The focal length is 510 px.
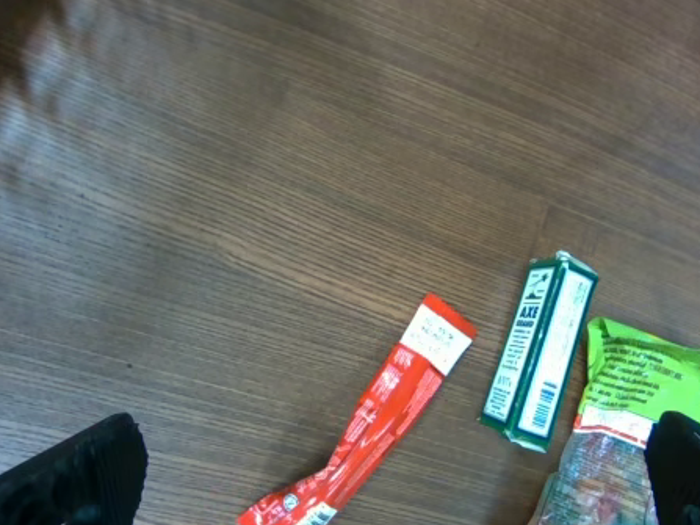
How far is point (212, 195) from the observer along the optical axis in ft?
0.855

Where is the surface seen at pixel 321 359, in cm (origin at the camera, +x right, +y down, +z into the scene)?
(-1.4, 4.9, 26.1)

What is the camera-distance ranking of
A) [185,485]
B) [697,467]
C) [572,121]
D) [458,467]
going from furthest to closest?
1. [572,121]
2. [458,467]
3. [185,485]
4. [697,467]

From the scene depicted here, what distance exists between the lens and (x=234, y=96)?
0.879ft

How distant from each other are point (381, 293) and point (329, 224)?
0.045 metres

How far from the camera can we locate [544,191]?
0.294 m

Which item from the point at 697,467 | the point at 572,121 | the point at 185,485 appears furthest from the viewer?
the point at 572,121

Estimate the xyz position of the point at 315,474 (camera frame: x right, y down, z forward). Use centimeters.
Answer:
(-1.6, 9.9, 24.1)

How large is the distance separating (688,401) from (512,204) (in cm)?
14.3

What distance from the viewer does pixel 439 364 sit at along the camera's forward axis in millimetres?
259

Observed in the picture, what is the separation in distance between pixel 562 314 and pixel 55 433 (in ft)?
0.799

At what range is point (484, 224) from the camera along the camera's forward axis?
285mm

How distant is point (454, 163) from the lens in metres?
0.285

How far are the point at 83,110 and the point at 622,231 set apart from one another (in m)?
0.304

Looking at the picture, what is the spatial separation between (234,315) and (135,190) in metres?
0.076

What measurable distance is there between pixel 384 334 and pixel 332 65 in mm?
149

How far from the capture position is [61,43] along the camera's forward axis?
25.7 centimetres

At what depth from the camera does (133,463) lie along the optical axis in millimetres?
97

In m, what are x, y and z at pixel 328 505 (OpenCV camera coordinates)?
(-0.010, 0.114, 0.240)

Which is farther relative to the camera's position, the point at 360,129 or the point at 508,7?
the point at 508,7

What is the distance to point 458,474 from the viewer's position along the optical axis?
0.266 meters

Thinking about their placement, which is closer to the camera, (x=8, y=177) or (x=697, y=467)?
(x=697, y=467)

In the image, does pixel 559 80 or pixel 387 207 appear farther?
pixel 559 80
